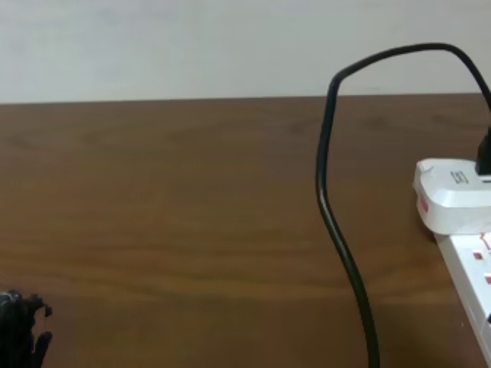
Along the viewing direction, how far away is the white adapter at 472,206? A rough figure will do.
33 centimeters
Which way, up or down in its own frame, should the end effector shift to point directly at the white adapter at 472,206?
down
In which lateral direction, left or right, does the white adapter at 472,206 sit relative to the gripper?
right
